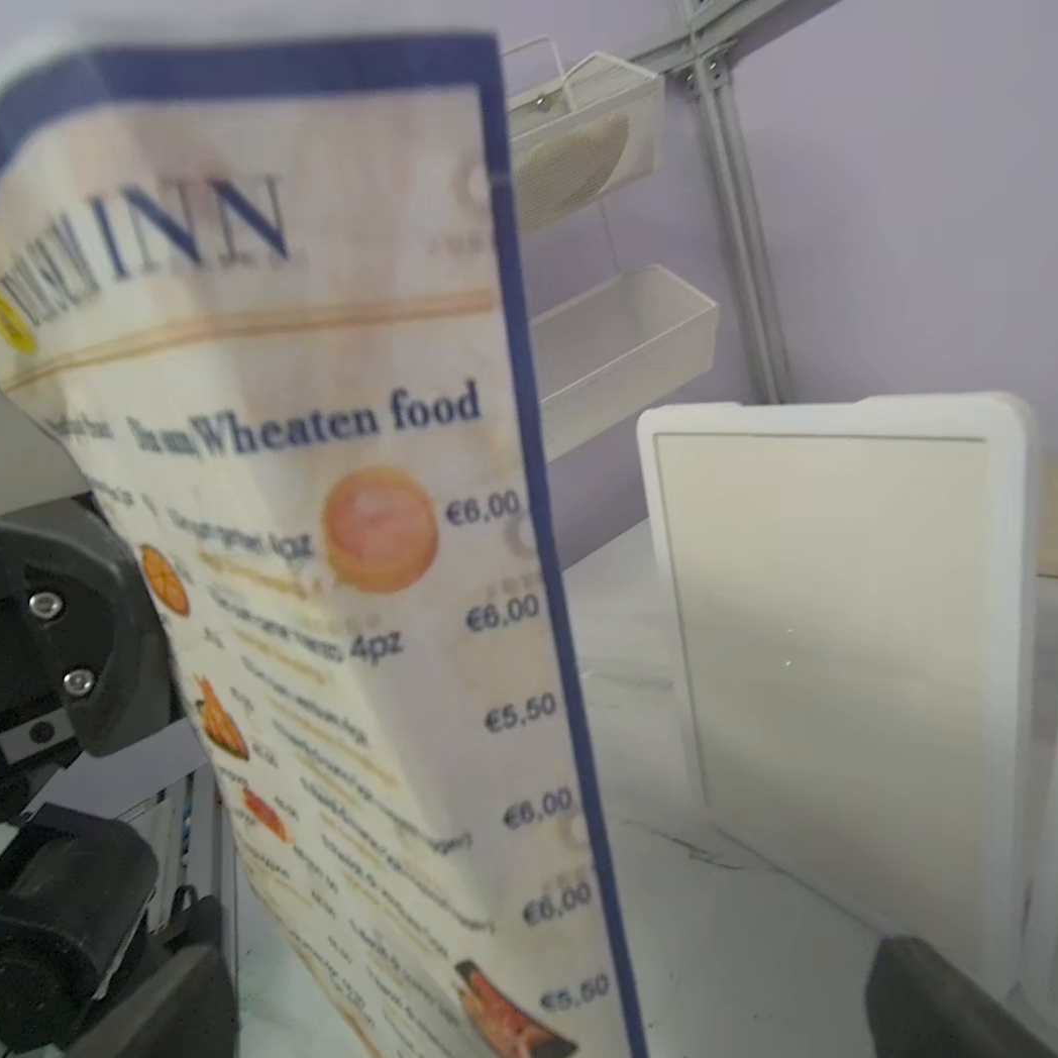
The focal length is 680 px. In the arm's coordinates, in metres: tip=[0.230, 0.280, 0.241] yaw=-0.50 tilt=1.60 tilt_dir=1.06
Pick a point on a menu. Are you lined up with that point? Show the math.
Menu: at (221, 254)
Going straight down, the gripper lands at: (547, 979)
Error right in the image ≈ 0.000 m
Error up in the image ≈ 0.004 m
Image right, in the arm's axes = (cos(yaw), sin(yaw)) = (cos(-0.50), sin(-0.50)) = (0.878, -0.479)
Image up, in the arm's axes = (-sin(yaw), cos(yaw)) = (0.479, 0.878)
Move = error right × image right + error up × image up = 0.000 × (0.878, -0.479) + 0.004 × (0.479, 0.878) = (0.002, 0.004) m
New position = tip + move = (0.230, 0.280) + (0.002, 0.004) = (0.232, 0.284) m
Length of the move = √(0.002² + 0.004²) = 0.004 m
Lined up (within 0.02 m)? 0.004 < 0.02, so yes
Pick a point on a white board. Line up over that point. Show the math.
White board: at (840, 523)
Going straight down, the gripper lands at: (547, 979)
Error right in the image ≈ 0.103 m
Error up in the image ≈ 0.174 m
Image right, in the arm's axes = (cos(yaw), sin(yaw)) = (cos(-0.50), sin(-0.50)) = (0.878, -0.479)
Image up, in the arm's axes = (-sin(yaw), cos(yaw)) = (0.479, 0.878)
Move = error right × image right + error up × image up = 0.103 × (0.878, -0.479) + 0.174 × (0.479, 0.878) = (0.174, 0.103) m
New position = tip + move = (0.230, 0.280) + (0.174, 0.103) = (0.404, 0.383) m
Length of the move = √(0.174² + 0.103²) = 0.202 m
Lined up before the move (within 0.02 m)? 0.202 ≥ 0.02, so no
